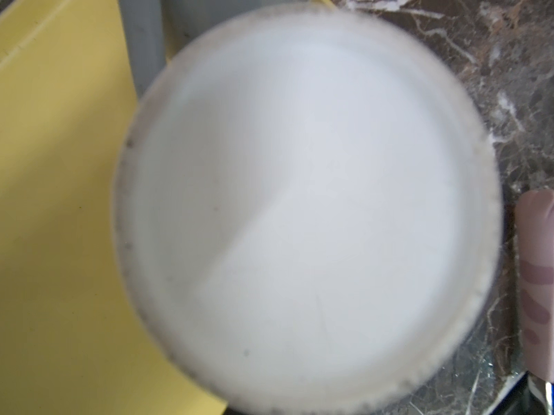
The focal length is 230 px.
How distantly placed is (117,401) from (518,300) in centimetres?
24.7

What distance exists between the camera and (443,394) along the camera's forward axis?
0.14m

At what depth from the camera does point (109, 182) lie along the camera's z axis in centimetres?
14.6

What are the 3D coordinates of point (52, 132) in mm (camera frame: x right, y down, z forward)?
(-134, -42, 148)

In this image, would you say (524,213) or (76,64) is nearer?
(524,213)

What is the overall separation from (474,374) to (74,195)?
26.5cm

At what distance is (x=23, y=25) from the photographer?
0.14m

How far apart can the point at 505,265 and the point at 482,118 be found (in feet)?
0.29

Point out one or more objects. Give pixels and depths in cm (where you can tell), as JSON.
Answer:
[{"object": "upside-down white ceramic mug", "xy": [306, 215]}, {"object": "flat yellow tray", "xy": [32, 215], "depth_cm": 14.7}]

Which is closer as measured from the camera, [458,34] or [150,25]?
[150,25]

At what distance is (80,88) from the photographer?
5.82 inches

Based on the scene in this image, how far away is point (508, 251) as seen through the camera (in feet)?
0.45

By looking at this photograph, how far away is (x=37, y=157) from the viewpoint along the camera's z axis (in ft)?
0.48

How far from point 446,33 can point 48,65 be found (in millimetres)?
250

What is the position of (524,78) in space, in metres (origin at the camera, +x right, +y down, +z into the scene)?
(0.162, -0.079, 0.142)

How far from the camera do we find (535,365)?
123 mm

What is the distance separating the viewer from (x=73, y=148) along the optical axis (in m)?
0.15

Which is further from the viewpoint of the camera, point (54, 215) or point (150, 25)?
point (54, 215)
